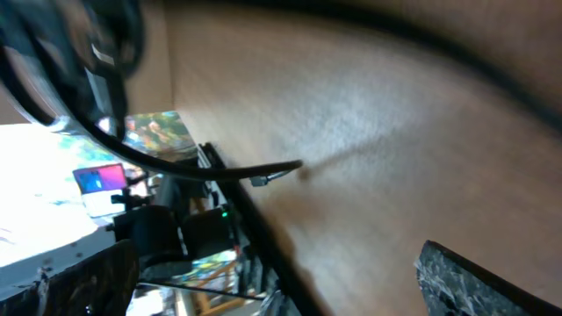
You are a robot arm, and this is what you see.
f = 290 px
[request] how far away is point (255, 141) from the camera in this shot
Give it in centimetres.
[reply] Its depth is about 35.9 centimetres.
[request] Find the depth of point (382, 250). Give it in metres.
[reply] 0.199 metres from the camera.
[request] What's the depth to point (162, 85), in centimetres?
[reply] It's about 81.2 centimetres away.
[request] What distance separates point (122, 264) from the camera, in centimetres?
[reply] Looks like 8.6 centimetres.
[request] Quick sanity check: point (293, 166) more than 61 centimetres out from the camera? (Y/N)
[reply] N
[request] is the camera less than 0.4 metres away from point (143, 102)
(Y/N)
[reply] N
